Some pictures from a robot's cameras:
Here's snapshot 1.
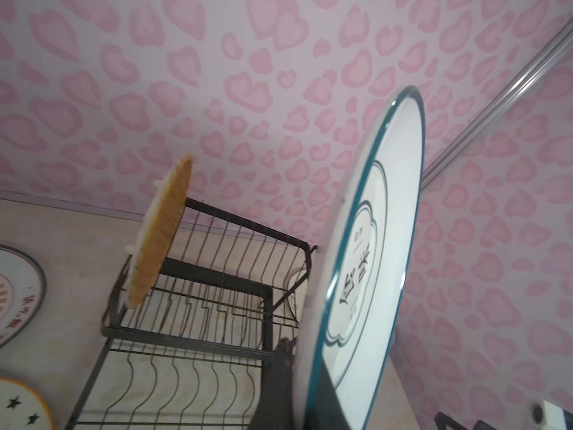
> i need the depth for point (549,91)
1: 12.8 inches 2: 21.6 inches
2
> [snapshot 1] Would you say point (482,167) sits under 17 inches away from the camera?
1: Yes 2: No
2
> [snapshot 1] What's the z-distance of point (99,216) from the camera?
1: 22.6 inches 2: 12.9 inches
1
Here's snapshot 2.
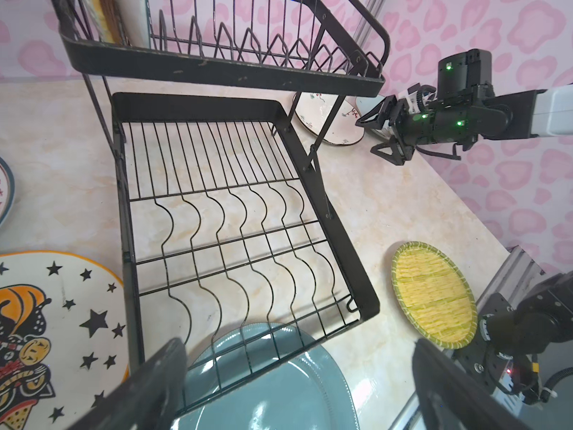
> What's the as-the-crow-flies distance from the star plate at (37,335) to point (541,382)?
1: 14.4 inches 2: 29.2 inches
2
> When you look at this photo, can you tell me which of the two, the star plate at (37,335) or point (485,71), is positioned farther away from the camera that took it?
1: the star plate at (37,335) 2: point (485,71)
2
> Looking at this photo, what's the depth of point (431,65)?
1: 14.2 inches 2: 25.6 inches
2
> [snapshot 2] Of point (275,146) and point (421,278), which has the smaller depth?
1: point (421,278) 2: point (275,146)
1
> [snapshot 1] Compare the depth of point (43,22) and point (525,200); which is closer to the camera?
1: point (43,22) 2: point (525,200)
1
